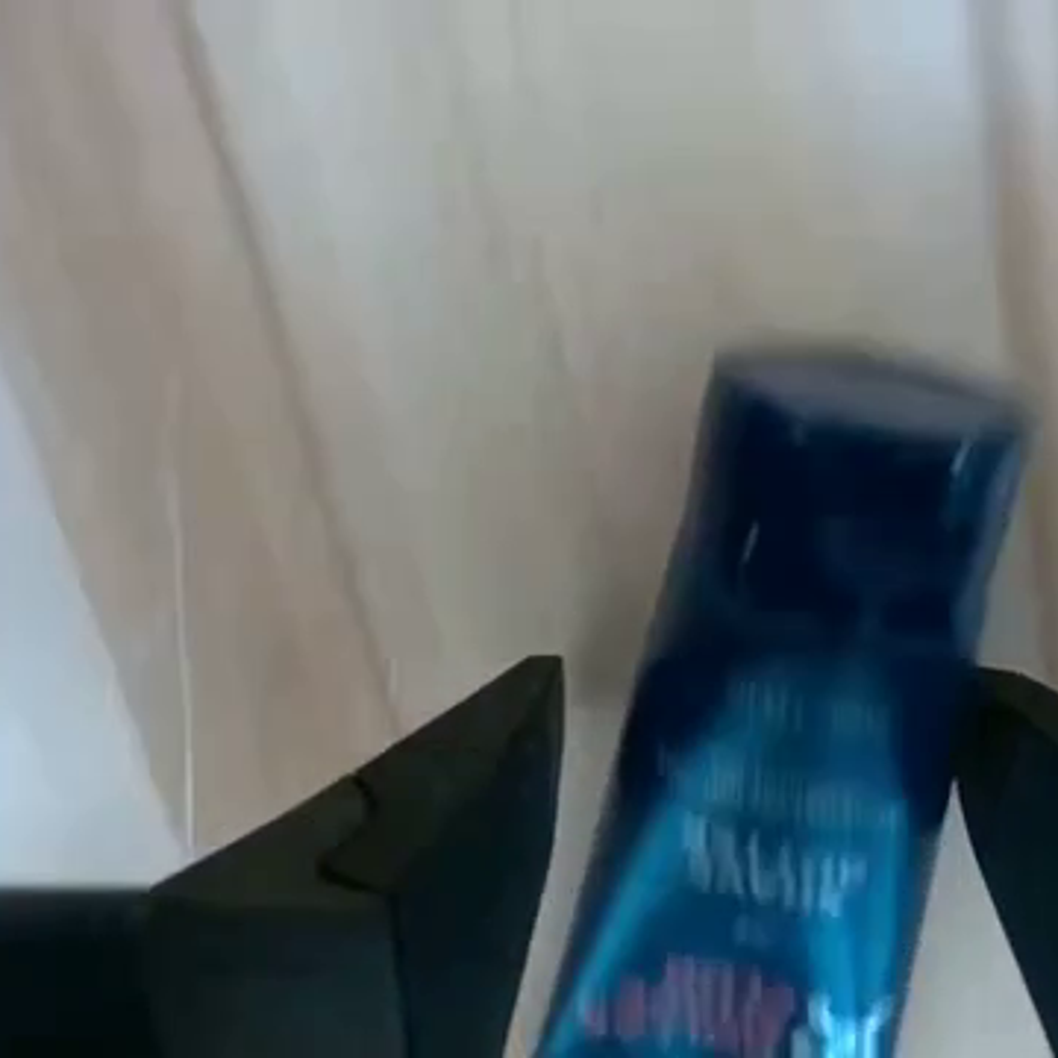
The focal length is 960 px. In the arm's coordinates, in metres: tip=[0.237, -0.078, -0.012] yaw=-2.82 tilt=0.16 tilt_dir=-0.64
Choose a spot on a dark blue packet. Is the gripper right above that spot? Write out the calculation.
Dark blue packet: at (830, 721)
Where the gripper would land: (759, 693)
Offset right in the image ~ 0.006 m
Offset up in the image ~ 0.008 m, after correcting for the viewing angle (in raw pixels, the point is below the landing spot)
Image right, in the arm's axes = (cos(yaw), sin(yaw)) = (cos(-2.82), sin(-2.82)) = (-0.949, -0.316)
Image up, in the arm's axes = (-sin(yaw), cos(yaw)) = (0.316, -0.949)
Move = offset right * image right + offset up * image up = 0.006 * (-0.949, -0.316) + 0.008 * (0.316, -0.949) = (-0.003, -0.009) m
Target = tip + move = (0.237, -0.078) + (-0.003, -0.009) = (0.234, -0.087) m
Length of the move = sqrt((-0.003)**2 + (-0.009)**2) = 0.009 m
Lined up (within 0.02 m)? 0.009 < 0.02, so yes
